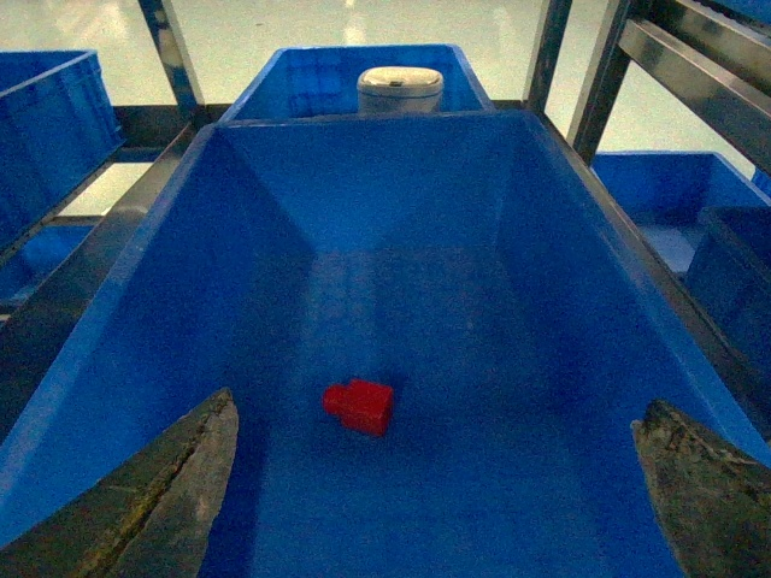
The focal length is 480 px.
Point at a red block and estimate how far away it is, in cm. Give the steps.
Pixel: (359, 406)
Edge pixels: (323, 398), (390, 412)
Span in pixels = √((390 − 323)² + (412 − 398)²) = 68 px
Actual span ≈ 5.9 cm
Distance = focal length × actual span ÷ span in pixels = 480 × 5.9 ÷ 68 = 41.6 cm
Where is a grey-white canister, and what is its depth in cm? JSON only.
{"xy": [400, 88], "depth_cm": 72.8}
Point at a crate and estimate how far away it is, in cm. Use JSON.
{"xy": [290, 78], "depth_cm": 89.0}
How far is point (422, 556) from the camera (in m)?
0.344
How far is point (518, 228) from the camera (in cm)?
53.4
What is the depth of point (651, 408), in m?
0.096
